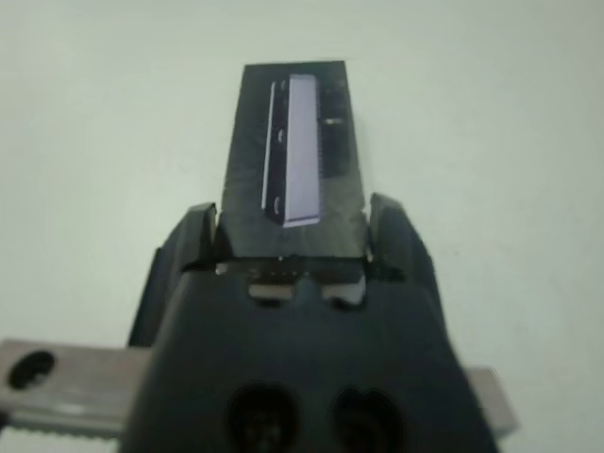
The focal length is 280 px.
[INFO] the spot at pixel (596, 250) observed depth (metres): 0.123
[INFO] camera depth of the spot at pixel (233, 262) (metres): 0.091
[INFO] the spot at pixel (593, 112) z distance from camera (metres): 0.169
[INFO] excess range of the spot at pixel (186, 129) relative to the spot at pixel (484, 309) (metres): 0.054
